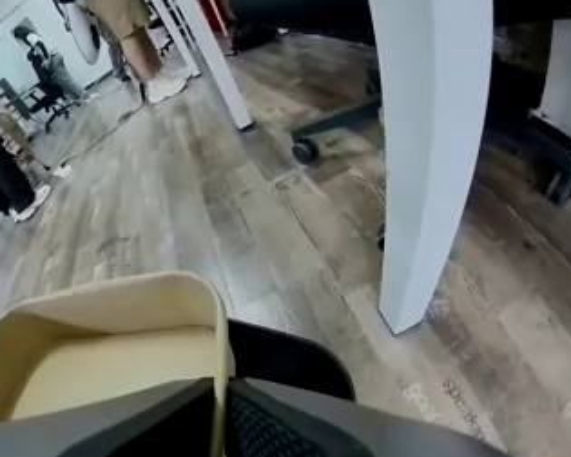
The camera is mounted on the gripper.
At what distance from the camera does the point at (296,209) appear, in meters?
0.641 m.
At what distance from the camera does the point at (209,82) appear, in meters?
1.510 m.
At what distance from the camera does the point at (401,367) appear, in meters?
0.379 m.
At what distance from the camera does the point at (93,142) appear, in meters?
1.592 m.
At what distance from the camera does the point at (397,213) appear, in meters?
0.240 m.
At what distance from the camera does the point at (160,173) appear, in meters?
0.948 m.
